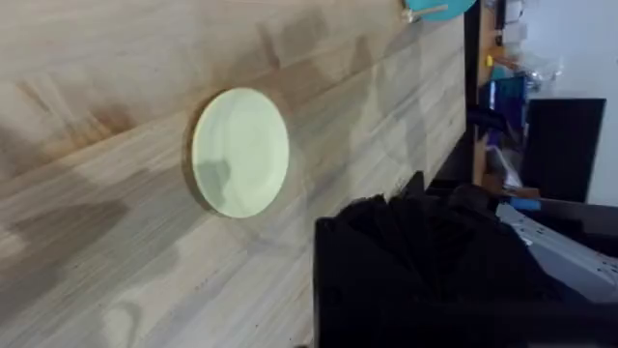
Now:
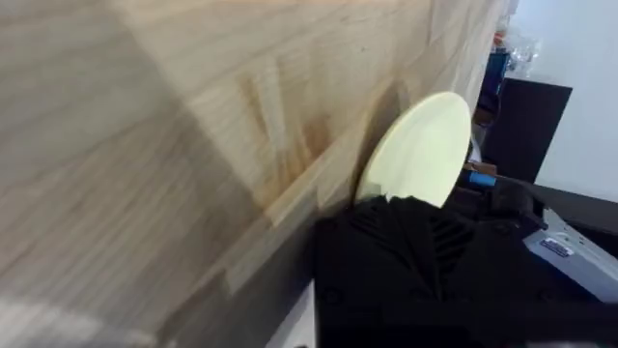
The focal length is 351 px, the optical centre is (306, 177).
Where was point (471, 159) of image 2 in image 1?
[507, 185]
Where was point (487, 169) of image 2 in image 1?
[528, 193]
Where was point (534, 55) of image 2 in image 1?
[557, 73]
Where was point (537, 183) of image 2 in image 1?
[590, 202]
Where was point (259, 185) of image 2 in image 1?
[52, 139]
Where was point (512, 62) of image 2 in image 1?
[535, 83]
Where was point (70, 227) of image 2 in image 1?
out of view
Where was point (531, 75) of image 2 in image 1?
[560, 93]
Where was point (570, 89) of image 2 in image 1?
[603, 100]
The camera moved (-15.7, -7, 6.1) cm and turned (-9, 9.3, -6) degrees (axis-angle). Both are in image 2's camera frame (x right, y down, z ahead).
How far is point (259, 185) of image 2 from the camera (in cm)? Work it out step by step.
In image 1: (52, 139)
Lens distortion: small
Corrected for the turn = (52, 139) rotated by (9, -9.3, 6) degrees = (-51, 36)
Disparity in x = -51 - 259 = -310 px
Pixels from centre = -51 - 306 = -357 px
Depth = (focal length × move right - pixels from centre × move ahead) / disparity = (351 × (-15.7) - (-357) × 6.1) / (-310) = (-5510.7 - (-2177.7)) / (-310) = -3333 / (-310) = 10.8 cm
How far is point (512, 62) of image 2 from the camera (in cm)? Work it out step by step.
In image 1: (535, 83)
Lens distortion: small
Corrected for the turn = (535, 83) rotated by (9, -9.3, 6) degrees = (480, 54)
Disparity in x = 480 - 512 = -32 px
Pixels from centre = 480 - 306 = 174 px
Depth = (focal length × move right - pixels from centre × move ahead) / disparity = (351 × (-15.7) - 174 × 6.1) / (-32) = (-5510.7 - 1061.4) / (-32) = -6572.1 / (-32) = 205.4 cm
